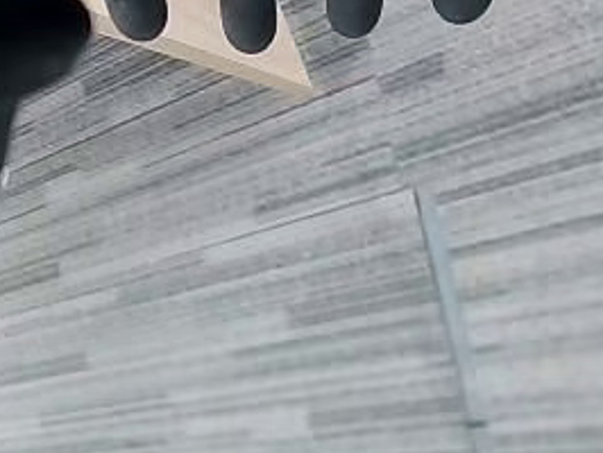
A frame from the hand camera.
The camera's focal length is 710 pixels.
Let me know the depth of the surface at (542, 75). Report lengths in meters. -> 0.655
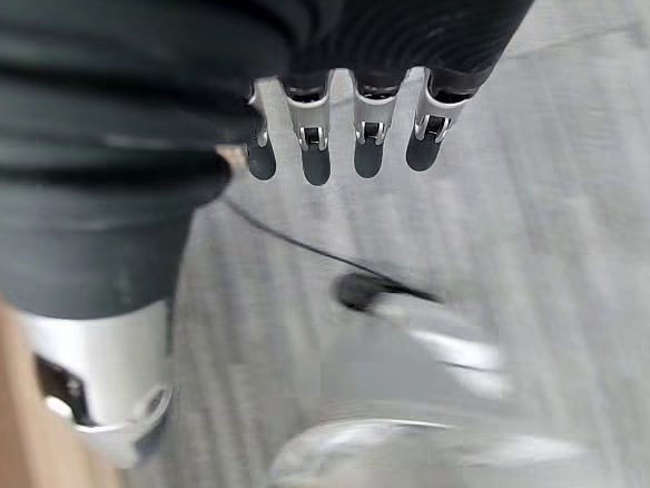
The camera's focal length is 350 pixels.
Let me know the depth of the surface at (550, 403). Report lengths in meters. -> 0.582
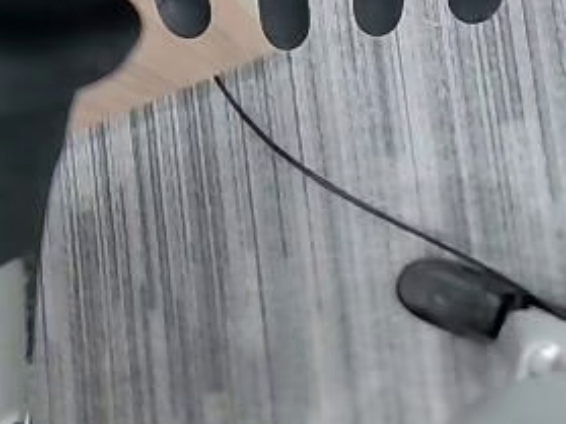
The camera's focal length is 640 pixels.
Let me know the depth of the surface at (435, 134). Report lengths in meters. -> 0.654
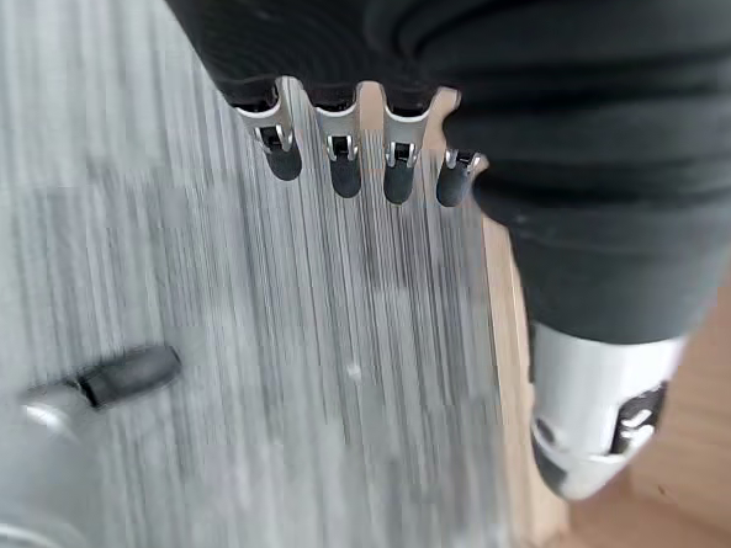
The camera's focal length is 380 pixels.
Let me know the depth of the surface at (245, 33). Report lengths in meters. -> 0.071
